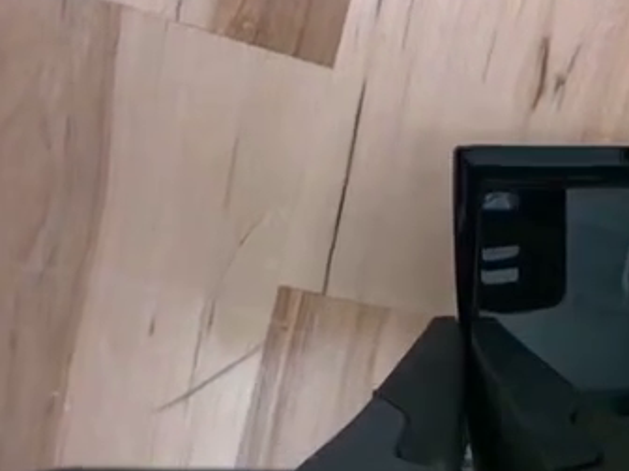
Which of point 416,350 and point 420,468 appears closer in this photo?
point 420,468

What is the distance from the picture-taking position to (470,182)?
0.10 meters

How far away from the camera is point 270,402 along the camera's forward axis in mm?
118

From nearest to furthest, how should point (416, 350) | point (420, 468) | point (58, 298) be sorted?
point (420, 468), point (416, 350), point (58, 298)

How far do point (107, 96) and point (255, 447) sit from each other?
0.07 meters

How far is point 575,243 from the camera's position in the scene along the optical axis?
105 mm

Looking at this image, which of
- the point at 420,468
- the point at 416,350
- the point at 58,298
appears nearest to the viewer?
the point at 420,468

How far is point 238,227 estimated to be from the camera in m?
0.11

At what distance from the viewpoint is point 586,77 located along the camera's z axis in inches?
4.21

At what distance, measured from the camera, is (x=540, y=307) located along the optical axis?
0.11 meters

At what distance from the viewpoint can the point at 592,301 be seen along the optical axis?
10.8 cm

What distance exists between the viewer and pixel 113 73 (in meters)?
0.10

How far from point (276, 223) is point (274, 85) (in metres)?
0.02

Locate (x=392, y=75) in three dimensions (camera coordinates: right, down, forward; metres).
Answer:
(0.014, -0.028, 0.106)

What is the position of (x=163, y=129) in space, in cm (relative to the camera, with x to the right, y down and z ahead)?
(-2.4, -1.7, 10.6)

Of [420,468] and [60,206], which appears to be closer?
[420,468]

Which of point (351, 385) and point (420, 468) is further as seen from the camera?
point (351, 385)

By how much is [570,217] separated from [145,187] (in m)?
0.07

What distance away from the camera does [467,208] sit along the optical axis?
0.333ft

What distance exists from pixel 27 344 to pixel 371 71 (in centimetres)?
7.6

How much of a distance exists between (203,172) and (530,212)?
0.188 ft

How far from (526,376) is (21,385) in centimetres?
8.7

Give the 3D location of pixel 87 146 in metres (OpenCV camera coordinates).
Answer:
(-0.036, -0.014, 0.106)
